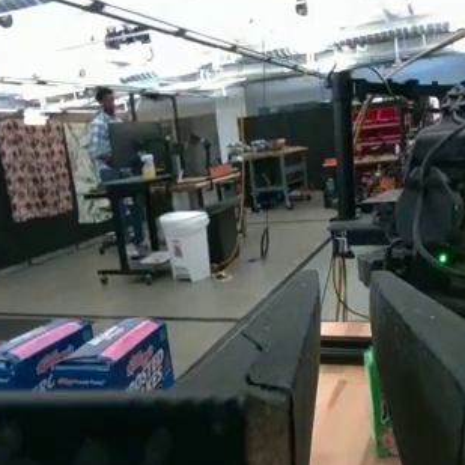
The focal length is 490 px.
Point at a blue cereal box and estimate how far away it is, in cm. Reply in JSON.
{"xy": [124, 361], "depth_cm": 30.5}
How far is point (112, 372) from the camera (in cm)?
29.3
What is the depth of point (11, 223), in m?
5.244
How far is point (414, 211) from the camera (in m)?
0.503
